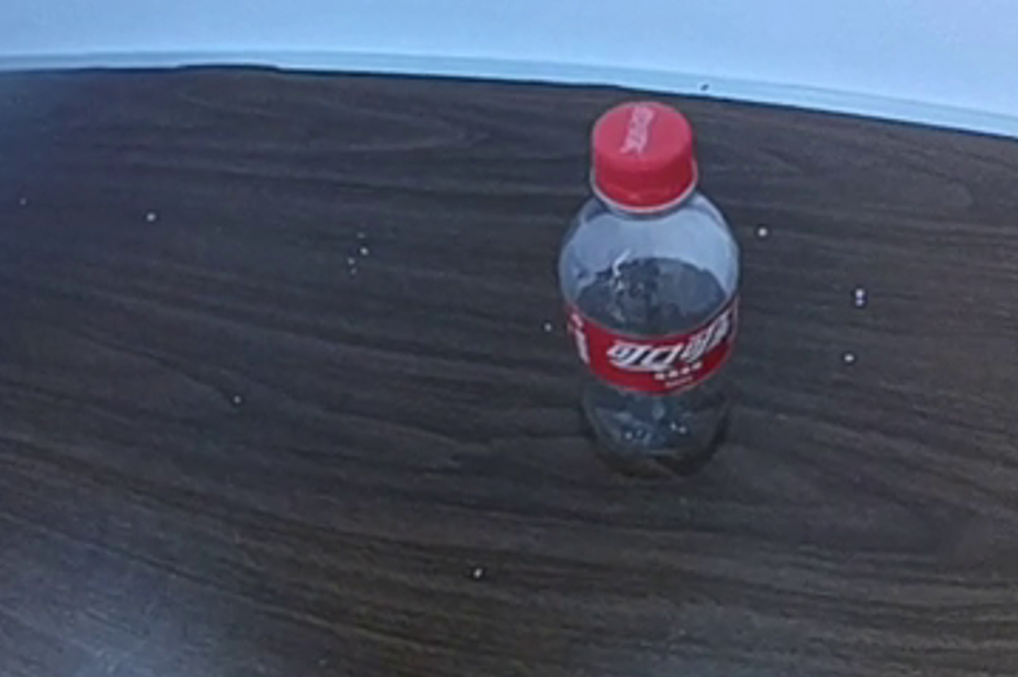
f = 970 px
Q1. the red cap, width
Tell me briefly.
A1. Close to 1.1 in.

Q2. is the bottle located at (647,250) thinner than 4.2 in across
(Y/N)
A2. Y.

